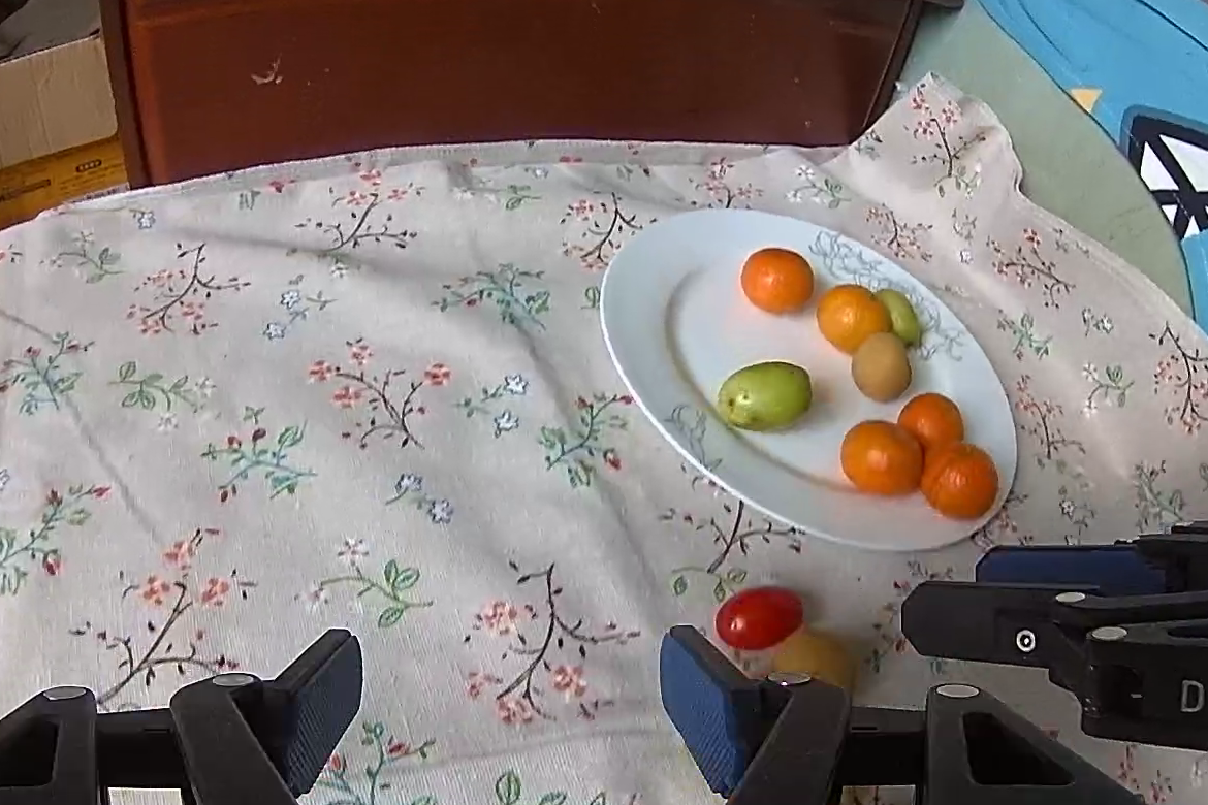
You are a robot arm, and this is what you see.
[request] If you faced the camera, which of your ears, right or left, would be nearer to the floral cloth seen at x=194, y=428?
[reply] right
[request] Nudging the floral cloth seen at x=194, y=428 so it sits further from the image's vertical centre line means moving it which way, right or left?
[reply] left
